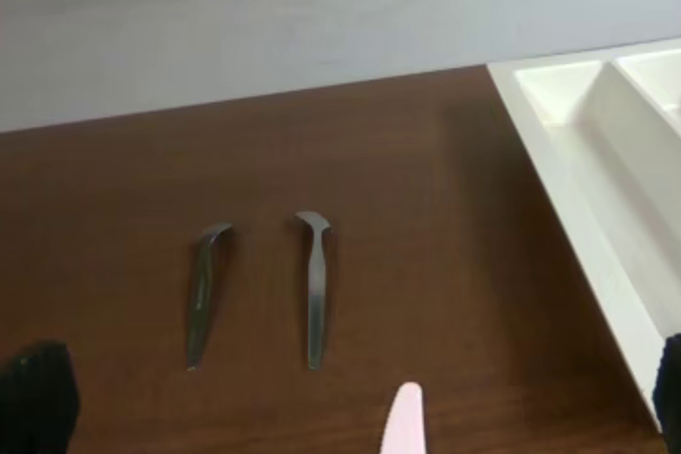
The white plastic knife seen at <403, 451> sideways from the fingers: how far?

About 0.6 inches to the right.

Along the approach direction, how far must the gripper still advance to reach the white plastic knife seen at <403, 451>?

Approximately 4.4 inches.

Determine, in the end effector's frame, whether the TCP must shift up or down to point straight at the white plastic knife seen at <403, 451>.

Move the gripper down.

